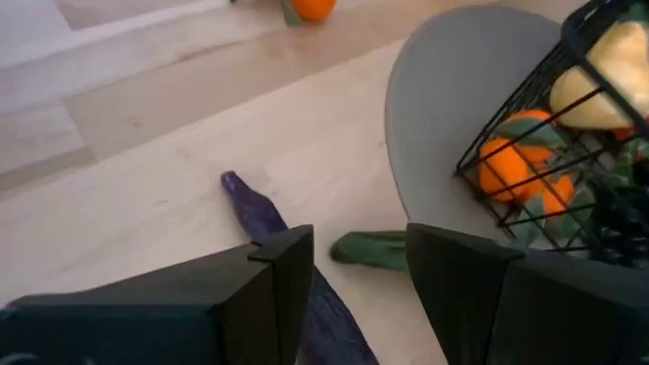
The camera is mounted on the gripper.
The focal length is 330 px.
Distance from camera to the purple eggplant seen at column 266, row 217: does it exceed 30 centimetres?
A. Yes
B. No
B

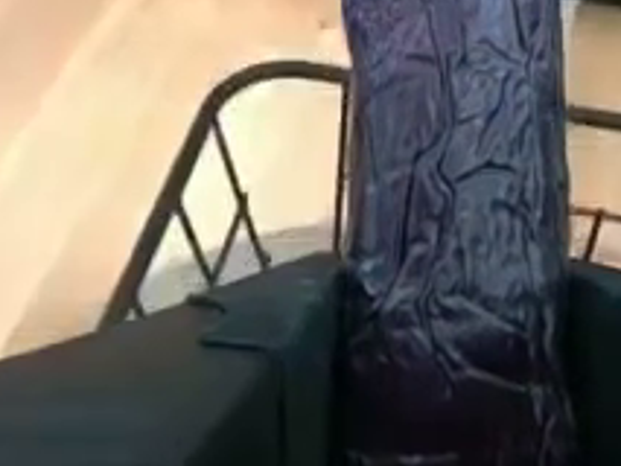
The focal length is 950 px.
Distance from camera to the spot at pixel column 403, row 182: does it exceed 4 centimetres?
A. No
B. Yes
B

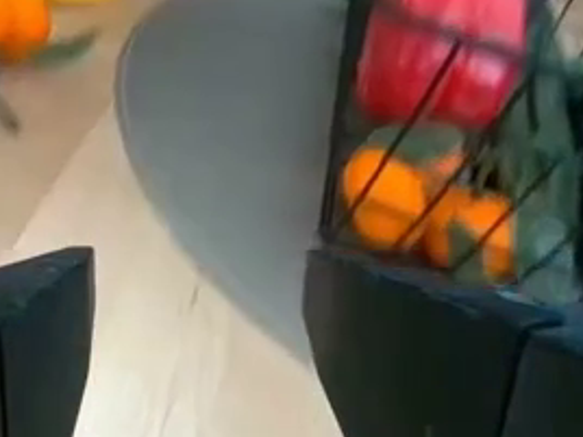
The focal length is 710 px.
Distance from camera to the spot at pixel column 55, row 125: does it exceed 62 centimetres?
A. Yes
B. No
B

